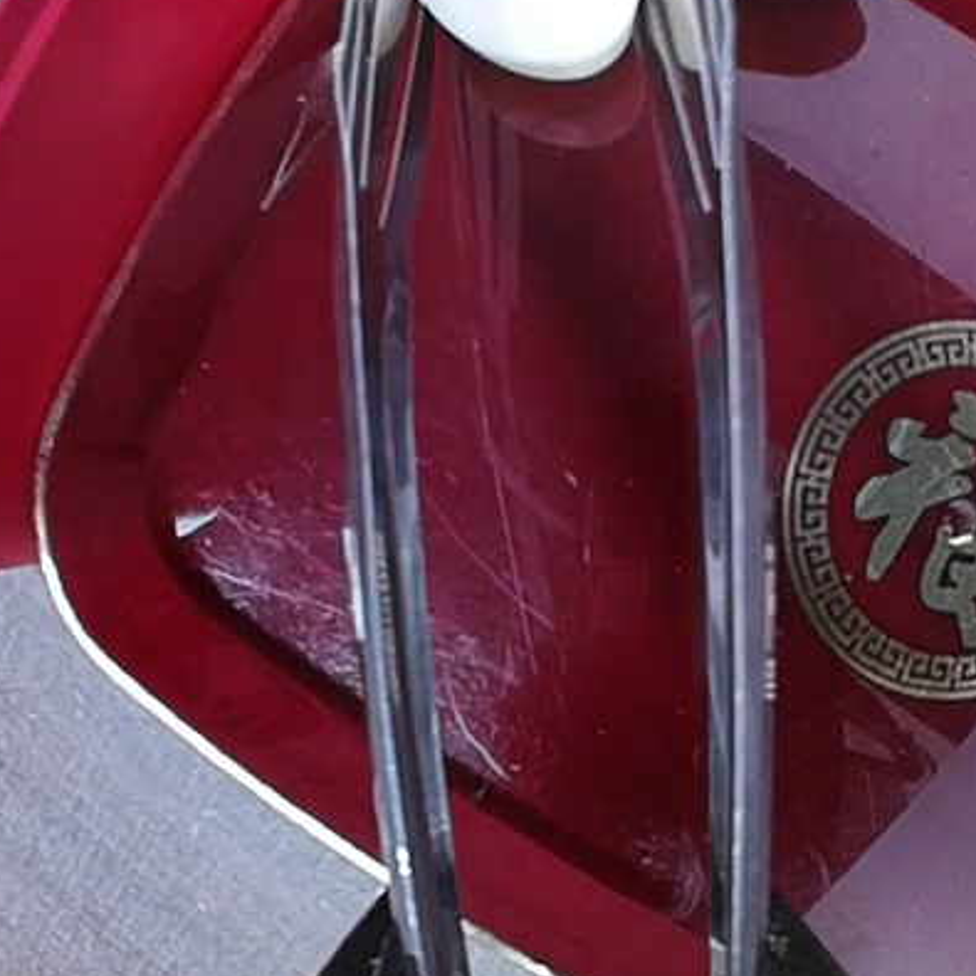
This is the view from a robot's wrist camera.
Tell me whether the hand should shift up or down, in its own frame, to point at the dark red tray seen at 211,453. It's up in the gripper's frame.
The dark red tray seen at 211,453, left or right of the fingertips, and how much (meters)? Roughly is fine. From here, 0.06 m left.
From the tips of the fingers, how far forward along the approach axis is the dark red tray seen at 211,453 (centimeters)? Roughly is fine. Approx. 5 cm.
